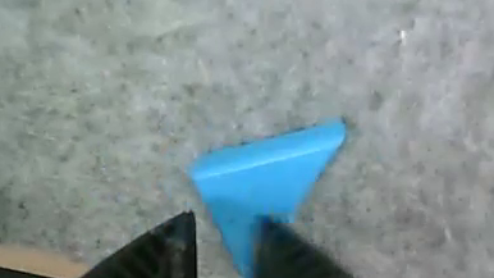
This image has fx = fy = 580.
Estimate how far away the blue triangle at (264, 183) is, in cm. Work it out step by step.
True span ≈ 2.3 cm
Opposite edges: (214, 150), (298, 205)
Span in pixels = √((298 − 214)² + (205 − 150)²) = 100 px
Depth = focal length × true span ÷ span in pixels = 580 × 2.3 ÷ 100 = 13.3 cm
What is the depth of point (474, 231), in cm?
14.0
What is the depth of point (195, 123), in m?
0.130
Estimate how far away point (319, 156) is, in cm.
12.5
